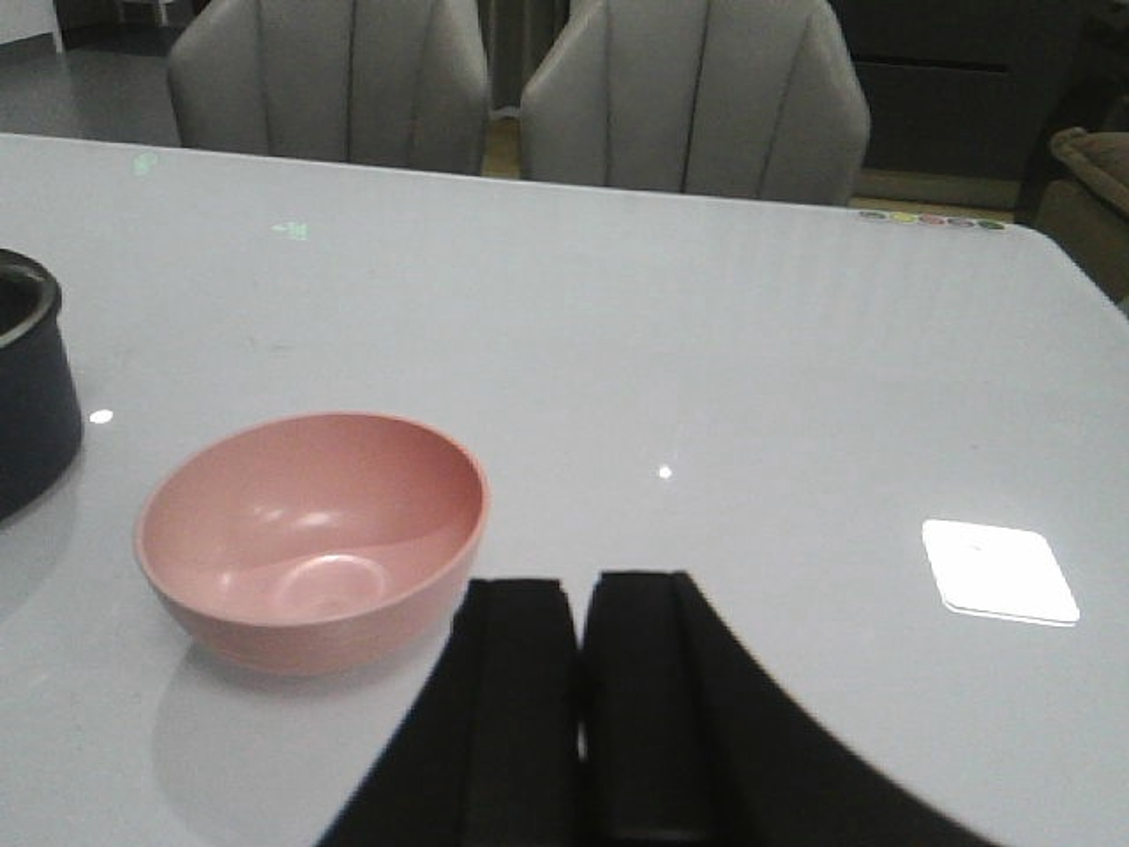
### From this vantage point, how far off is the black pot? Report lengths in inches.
16.3

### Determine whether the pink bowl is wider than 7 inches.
No.

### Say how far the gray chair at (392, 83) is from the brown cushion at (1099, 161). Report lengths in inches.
43.4

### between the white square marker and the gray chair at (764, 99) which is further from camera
gray chair

